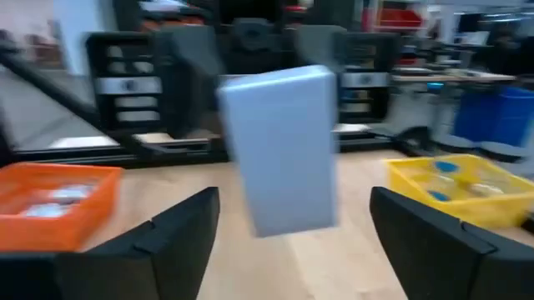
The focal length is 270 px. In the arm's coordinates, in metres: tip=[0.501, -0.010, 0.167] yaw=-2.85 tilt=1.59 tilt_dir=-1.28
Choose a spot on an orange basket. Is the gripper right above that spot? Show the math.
Orange basket: pixel (30, 180)
Spot straight below the gripper: (295, 196)
Offset right in the picture ≈ -0.343 m
Offset up in the picture ≈ 0.238 m
Picture right, in the arm's axes = (cos(yaw), sin(yaw)) = (cos(-2.85), sin(-2.85)) = (-0.958, -0.287)
Picture up, in the arm's axes = (-sin(yaw), cos(yaw)) = (0.287, -0.958)
Move = offset right · picture right + offset up · picture up = -0.343 · (-0.958, -0.287) + 0.238 · (0.287, -0.958) = (0.397, -0.130) m
New position = tip + move = (0.501, -0.010) + (0.397, -0.130) = (0.898, -0.140) m
Distance to move = √(0.397² + (-0.130)²) = 0.418 m
Lined up (within 0.02 m)? 0.418 ≥ 0.02, so no
